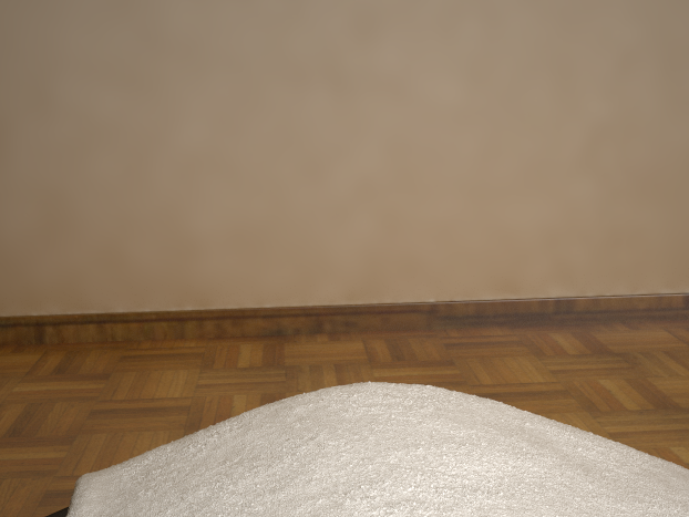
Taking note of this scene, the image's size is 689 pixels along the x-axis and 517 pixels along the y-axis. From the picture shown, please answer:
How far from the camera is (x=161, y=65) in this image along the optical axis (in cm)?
320

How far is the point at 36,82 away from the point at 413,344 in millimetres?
1506

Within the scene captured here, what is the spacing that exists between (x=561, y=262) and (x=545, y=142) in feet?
1.41

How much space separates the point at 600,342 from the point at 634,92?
34.3 inches

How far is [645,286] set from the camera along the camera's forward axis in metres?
3.46

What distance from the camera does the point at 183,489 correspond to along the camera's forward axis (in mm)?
1017

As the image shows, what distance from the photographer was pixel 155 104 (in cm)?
323

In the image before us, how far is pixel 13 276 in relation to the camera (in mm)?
3297

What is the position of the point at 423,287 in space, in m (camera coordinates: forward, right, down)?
(3.41, 0.28, 0.10)

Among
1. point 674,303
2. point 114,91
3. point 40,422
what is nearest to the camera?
point 40,422

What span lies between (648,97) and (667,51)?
0.17 meters

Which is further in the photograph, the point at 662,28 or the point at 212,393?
the point at 662,28

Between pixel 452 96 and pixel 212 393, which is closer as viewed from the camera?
pixel 212 393

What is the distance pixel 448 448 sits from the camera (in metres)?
0.99

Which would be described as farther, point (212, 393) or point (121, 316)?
point (121, 316)

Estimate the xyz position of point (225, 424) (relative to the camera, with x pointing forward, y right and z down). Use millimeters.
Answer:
(1169, -140, 194)

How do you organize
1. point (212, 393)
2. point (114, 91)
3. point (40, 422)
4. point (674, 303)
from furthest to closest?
point (674, 303) → point (114, 91) → point (212, 393) → point (40, 422)

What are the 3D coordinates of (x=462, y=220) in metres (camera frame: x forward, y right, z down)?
(3.37, 0.41, -0.13)

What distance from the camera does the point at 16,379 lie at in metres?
2.96

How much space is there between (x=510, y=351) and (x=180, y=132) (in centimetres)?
130

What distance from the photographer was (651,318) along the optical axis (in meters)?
3.48

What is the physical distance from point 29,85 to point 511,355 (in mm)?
1783

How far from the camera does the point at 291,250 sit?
3349 mm
